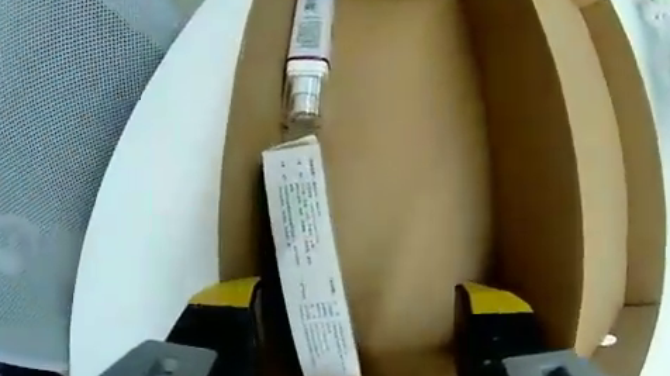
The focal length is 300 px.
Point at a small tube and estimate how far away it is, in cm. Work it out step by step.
Pixel: (313, 17)
Endpoints: (288, 50), (329, 53)
Span in pixels = √((329 − 288)² + (53 − 50)²) = 41 px
Real span ≈ 2.7 cm
Depth = focal length × real span / span in pixels = 300 × 2.7 / 41 = 19.8 cm
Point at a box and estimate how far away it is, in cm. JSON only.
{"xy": [489, 133], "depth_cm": 19.9}
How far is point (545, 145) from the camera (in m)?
0.136
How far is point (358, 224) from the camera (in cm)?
18.3
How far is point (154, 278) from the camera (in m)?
0.170
